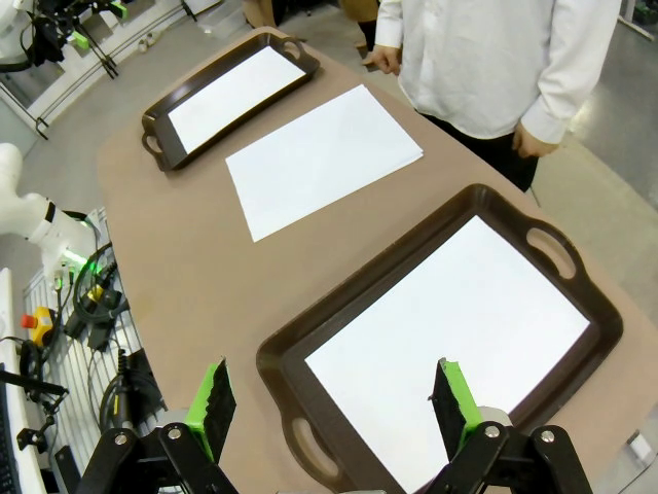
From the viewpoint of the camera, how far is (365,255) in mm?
506

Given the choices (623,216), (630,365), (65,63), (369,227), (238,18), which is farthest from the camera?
(65,63)

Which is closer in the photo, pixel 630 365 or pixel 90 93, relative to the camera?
pixel 630 365

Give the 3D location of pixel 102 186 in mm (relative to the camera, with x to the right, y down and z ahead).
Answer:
(-552, -172, 772)

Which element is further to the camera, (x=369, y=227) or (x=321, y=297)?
(x=369, y=227)

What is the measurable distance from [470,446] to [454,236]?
42.0 centimetres

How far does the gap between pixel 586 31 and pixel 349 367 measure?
0.59 meters

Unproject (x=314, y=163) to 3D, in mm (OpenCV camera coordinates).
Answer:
(-27, -158, 606)

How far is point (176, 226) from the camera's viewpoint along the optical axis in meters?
0.63

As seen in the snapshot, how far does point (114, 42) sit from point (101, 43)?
16.0 cm

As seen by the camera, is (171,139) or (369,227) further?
(171,139)

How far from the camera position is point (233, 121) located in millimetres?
674

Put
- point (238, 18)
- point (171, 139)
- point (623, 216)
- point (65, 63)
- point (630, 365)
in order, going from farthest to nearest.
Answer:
1. point (65, 63)
2. point (238, 18)
3. point (623, 216)
4. point (171, 139)
5. point (630, 365)

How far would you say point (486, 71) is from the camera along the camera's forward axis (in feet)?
1.82

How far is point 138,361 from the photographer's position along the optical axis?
0.69 meters

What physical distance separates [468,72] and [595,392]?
55.6 cm

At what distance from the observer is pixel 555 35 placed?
41.8 centimetres

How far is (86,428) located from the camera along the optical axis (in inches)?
26.14

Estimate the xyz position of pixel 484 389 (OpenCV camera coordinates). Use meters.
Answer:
(0.177, 0.150, 0.381)

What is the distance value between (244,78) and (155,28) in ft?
12.07

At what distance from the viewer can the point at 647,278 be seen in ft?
3.48

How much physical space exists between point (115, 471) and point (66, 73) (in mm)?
4751

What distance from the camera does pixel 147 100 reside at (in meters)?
2.62
